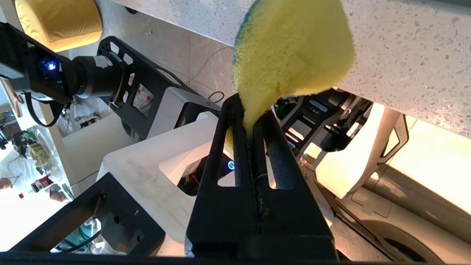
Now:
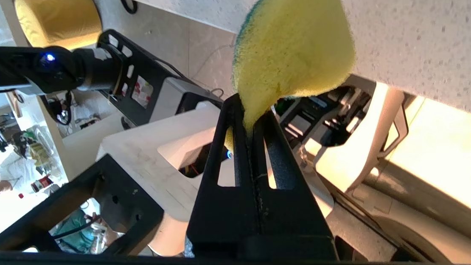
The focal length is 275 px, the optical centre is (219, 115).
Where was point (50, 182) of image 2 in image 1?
[50, 182]
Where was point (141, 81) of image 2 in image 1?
[142, 89]
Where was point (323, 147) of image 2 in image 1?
[324, 151]
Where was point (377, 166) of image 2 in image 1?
[377, 171]
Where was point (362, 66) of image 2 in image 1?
[365, 88]
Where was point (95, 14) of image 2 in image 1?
[95, 12]
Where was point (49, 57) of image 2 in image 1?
[50, 65]
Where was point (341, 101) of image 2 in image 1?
[342, 106]
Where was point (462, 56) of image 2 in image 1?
[465, 84]
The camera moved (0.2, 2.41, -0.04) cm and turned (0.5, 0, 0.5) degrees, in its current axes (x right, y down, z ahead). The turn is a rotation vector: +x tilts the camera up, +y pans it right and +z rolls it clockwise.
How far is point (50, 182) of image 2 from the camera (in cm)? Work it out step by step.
Match in image 1: (50, 182)
Lens distortion: small
With the camera's turn undone = (50, 182) rotated by (-0.5, 0, -0.5) degrees = (50, 186)
Shift in y = 186 − 182 = 4 px, too small to triangulate
Estimated depth ≈ 155.9 cm
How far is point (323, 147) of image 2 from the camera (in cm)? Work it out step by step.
Match in image 1: (324, 151)
Lens distortion: small
With the camera's turn undone = (324, 151) rotated by (-0.5, 0, -0.5) degrees = (324, 153)
Shift in y = 153 − 147 = 6 px, too small to triangulate
Estimated depth ≈ 109.9 cm
